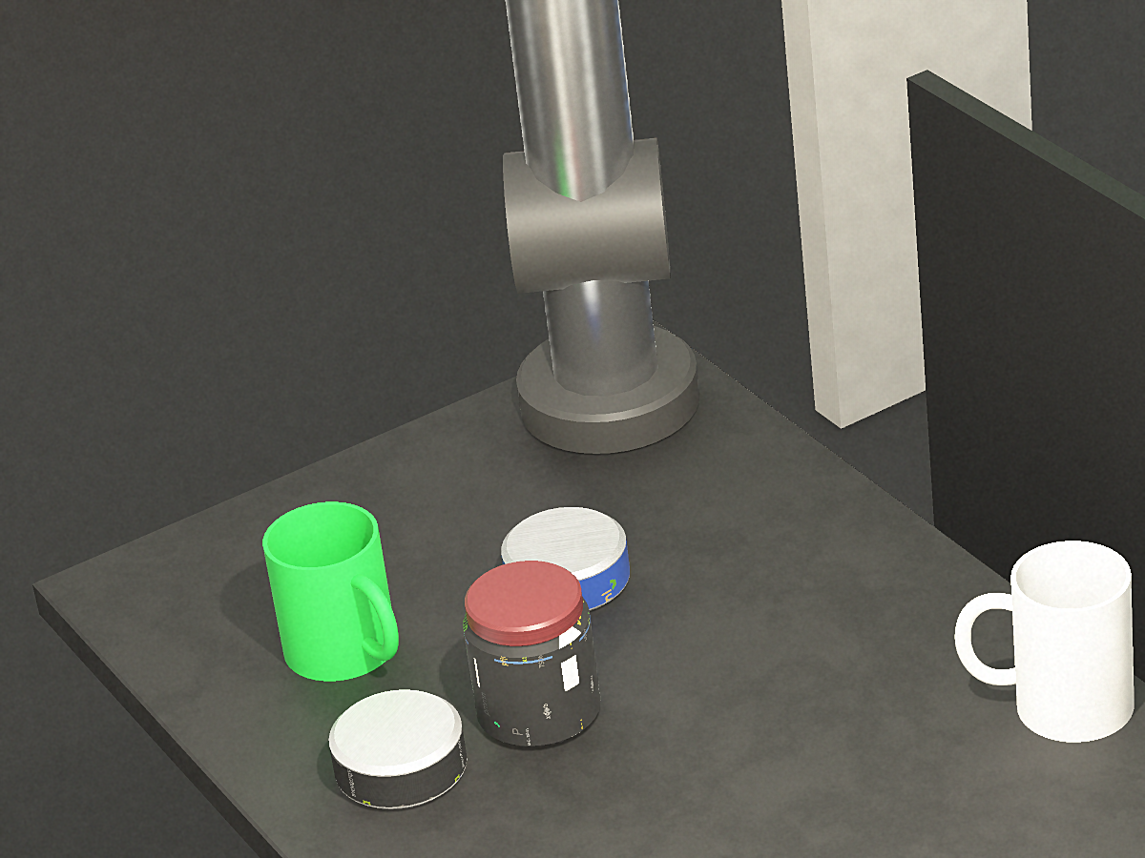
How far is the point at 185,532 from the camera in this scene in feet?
8.34

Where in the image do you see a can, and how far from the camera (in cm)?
(574, 549), 241.3 cm

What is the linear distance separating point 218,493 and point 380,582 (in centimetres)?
173.0

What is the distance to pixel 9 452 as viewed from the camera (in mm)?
4190

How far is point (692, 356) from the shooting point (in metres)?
2.60

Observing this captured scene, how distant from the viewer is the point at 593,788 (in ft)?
7.41

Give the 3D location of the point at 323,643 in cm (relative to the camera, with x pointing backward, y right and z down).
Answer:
(-236.1, -16.3, 14.1)

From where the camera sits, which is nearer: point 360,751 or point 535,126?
point 360,751

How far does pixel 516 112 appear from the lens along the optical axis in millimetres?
4742

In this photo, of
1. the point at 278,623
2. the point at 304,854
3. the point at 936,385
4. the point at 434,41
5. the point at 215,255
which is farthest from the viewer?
the point at 434,41

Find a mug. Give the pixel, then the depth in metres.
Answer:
(330,591), 2.338 metres

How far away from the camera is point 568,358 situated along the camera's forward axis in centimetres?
255.9

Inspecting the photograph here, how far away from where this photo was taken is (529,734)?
2285 mm

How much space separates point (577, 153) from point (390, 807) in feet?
1.60

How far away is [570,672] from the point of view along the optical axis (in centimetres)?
226.9

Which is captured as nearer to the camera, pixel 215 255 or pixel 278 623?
pixel 278 623

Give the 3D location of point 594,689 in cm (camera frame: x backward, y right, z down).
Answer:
(-230.0, 1.4, 16.7)

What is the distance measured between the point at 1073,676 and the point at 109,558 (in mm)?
709

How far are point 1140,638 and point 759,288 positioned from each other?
5.206ft
